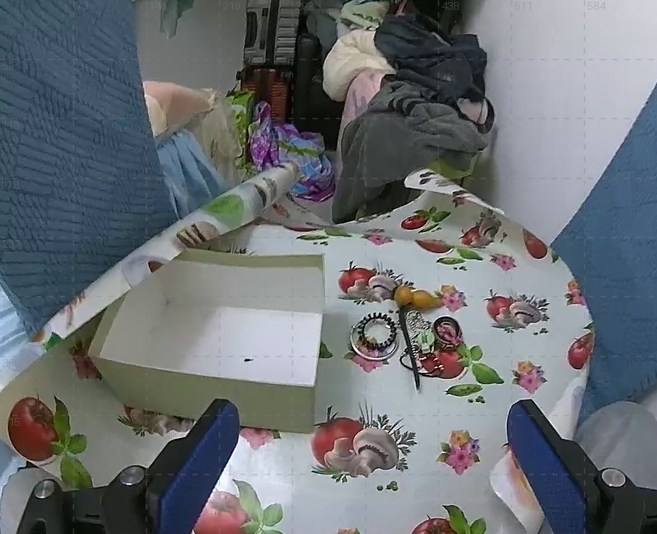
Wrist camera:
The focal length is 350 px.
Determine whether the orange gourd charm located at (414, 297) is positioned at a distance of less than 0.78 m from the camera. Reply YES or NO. YES
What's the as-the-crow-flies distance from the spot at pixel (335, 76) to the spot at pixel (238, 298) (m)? Going straight from the spot at pixel (335, 76) to the spot at pixel (238, 298) covers 1.131 m.
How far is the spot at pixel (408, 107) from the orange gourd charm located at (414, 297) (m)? The actual distance between the spot at pixel (408, 107) and the orange gourd charm located at (414, 297) is close to 0.600 m.
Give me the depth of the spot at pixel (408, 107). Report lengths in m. In this image, the depth of the spot at pixel (408, 107) is roughly 0.863 m.
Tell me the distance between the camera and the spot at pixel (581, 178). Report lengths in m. The spot at pixel (581, 178) sits 0.613 m from the camera.
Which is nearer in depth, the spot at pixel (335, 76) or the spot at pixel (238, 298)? Of the spot at pixel (335, 76) and the spot at pixel (238, 298), the camera is closer to the spot at pixel (238, 298).
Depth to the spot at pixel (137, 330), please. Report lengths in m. Looking through the camera, the spot at pixel (137, 330) is about 0.406 m away.
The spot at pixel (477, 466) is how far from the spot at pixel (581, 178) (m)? The straight-line distance between the spot at pixel (581, 178) and the spot at pixel (477, 466) is 0.635 m.
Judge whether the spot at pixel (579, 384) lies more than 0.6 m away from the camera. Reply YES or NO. NO
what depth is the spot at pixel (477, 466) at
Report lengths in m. From the viewpoint of this photo, the spot at pixel (477, 466) is 0.350 m away.
